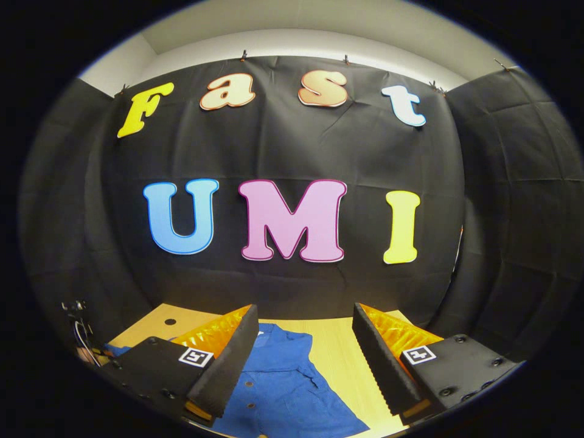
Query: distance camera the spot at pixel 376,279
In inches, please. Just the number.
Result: 28.4
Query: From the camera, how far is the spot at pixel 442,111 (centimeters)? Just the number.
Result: 71.5
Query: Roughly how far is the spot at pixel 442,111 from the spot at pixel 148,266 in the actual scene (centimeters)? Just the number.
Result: 184.4
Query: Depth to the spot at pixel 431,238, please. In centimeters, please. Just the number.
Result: 71.8
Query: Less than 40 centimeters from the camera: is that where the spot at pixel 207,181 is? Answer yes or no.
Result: No.
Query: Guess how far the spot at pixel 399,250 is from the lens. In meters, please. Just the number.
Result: 0.711
